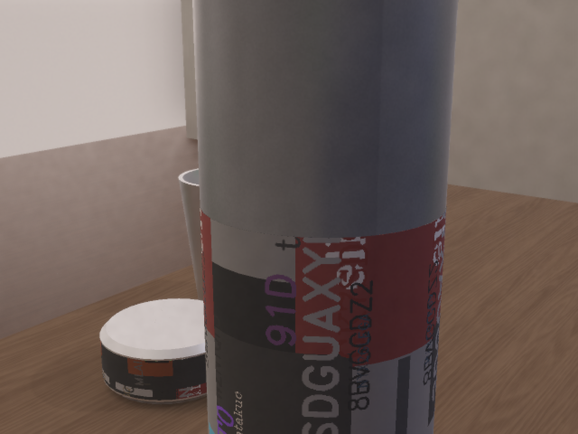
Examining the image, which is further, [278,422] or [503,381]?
[503,381]

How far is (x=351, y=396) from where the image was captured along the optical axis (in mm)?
236

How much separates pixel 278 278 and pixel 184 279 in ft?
1.333

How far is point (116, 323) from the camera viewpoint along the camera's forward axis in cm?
45.2

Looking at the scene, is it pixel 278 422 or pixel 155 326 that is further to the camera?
pixel 155 326

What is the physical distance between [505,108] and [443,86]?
3867mm

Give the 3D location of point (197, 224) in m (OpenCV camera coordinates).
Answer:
(-0.068, 0.006, 0.537)

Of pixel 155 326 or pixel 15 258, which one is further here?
pixel 15 258

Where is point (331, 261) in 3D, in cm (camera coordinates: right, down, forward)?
(1.3, 1.4, 22.3)

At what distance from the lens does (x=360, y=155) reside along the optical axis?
21.5 cm

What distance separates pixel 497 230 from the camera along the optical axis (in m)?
0.761

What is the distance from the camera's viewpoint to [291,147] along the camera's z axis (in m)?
0.215

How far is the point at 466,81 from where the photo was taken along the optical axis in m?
4.021

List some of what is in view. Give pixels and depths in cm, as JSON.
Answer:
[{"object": "can", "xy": [156, 352], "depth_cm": 41.5}]

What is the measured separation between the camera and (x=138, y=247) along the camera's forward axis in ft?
10.301

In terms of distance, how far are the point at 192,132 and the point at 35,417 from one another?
5465 millimetres

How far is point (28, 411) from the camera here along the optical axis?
418 mm
